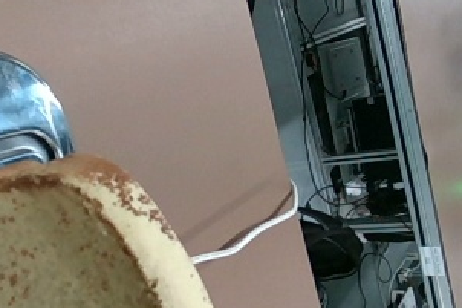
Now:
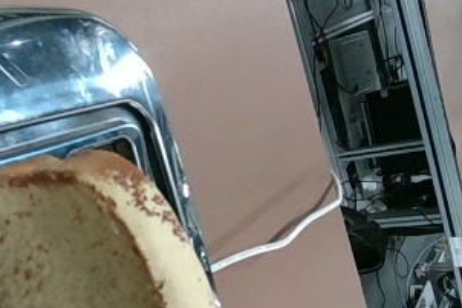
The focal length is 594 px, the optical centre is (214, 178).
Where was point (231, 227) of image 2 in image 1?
[181, 234]
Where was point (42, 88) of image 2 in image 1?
out of view
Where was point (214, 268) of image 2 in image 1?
hidden
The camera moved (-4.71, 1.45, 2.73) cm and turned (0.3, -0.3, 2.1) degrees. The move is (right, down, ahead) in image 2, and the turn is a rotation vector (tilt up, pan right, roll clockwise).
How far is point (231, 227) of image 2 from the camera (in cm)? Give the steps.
Match in image 1: (181, 234)
Lens distortion: small
Corrected for the turn = (181, 234) rotated by (-0.3, 0.3, -2.1) degrees = (186, 238)
Shift in x = 186 − 231 = -45 px
Pixels from centre = 186 − 214 = -28 px
Depth = (focal length × move right − pixels from centre × move ahead) / shift = (594 × (-4.71) − (-28) × 2.73) / (-45) = (-2797.74 − (-76.44)) / (-45) = -2721.3 / (-45) = 60.5 cm
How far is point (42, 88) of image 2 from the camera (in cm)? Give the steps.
Match in image 1: out of view, so can't triangulate
Estimated depth ≈ 20.8 cm
